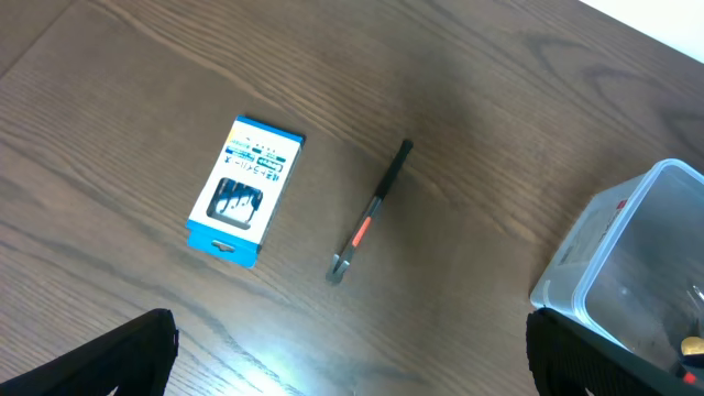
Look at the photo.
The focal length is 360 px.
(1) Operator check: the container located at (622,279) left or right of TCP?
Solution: right
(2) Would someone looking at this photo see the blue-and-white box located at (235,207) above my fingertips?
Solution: yes
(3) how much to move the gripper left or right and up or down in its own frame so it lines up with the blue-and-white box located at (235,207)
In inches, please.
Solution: 4.9 inches to the left, then 4.0 inches down
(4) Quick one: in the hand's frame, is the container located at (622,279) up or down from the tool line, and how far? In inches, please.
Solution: 7.5 inches down
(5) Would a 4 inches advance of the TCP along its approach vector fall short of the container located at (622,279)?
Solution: yes
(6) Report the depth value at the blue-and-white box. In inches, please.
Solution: 14.8 inches
